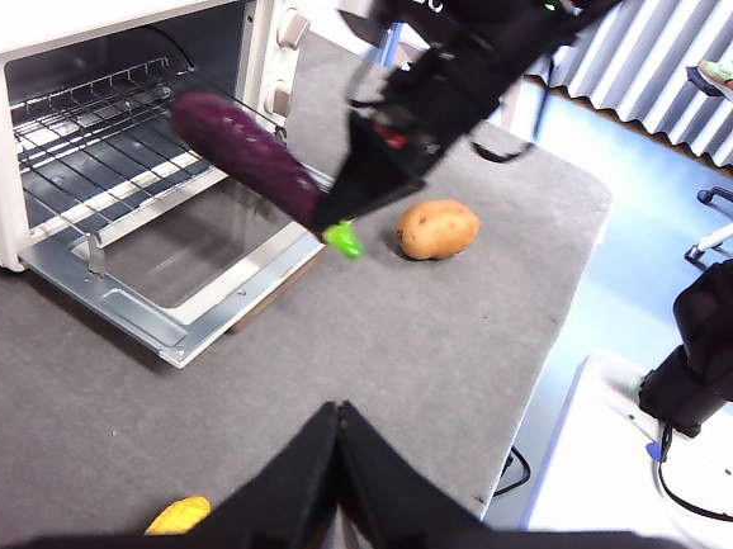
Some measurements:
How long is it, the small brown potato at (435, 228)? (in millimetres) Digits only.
88
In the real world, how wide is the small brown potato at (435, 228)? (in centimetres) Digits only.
5.9
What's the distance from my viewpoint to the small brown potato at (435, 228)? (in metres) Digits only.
0.588
